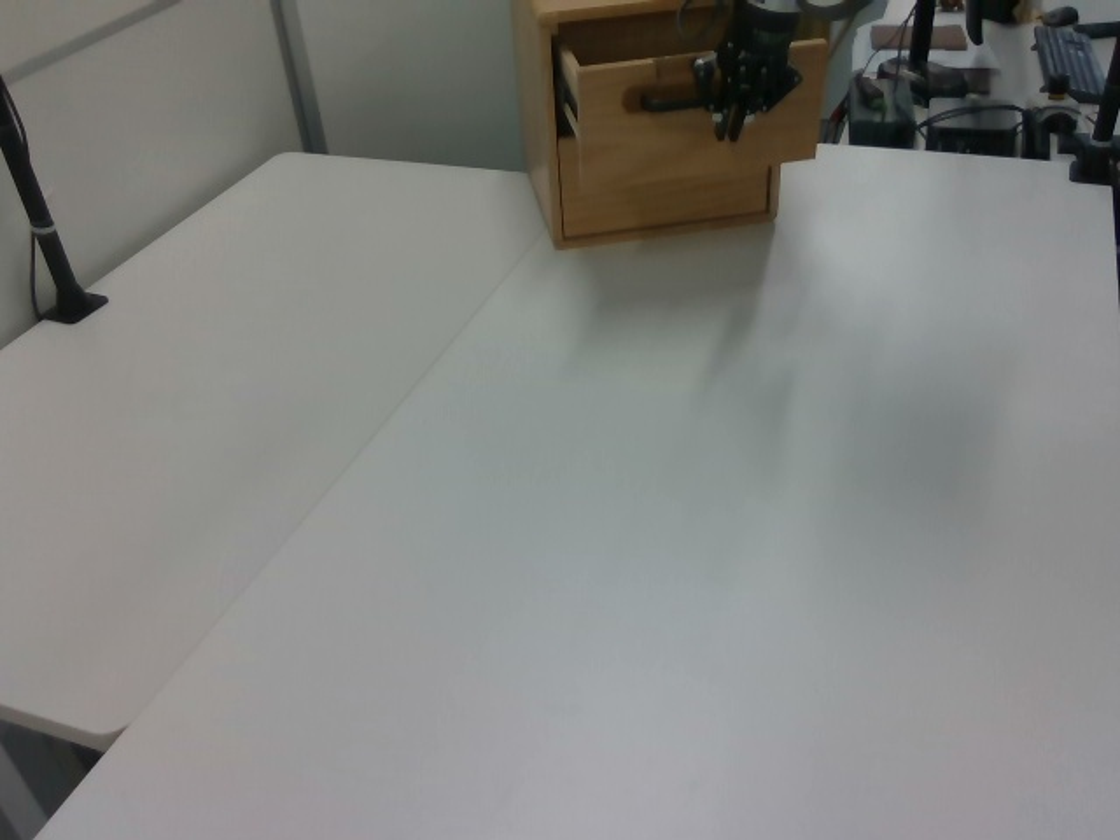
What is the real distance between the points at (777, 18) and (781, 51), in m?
0.039
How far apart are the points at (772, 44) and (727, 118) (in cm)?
11.6
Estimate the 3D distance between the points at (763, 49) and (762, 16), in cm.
3.6
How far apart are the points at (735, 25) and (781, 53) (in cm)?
6.0
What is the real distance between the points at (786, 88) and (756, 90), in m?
0.038
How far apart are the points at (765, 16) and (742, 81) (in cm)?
8.5
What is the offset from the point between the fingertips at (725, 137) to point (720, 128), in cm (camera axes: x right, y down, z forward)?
-0.9, -0.6, -1.9
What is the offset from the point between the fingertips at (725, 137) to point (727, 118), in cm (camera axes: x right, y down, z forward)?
-0.3, -1.4, -3.4
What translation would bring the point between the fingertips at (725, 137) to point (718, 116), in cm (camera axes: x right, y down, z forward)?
-1.3, -1.6, -3.2
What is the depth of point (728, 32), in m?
1.176
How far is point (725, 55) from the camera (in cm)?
119.2
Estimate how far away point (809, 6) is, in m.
1.002
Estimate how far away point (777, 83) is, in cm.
124.2
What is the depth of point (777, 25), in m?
1.142
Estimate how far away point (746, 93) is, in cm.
124.5
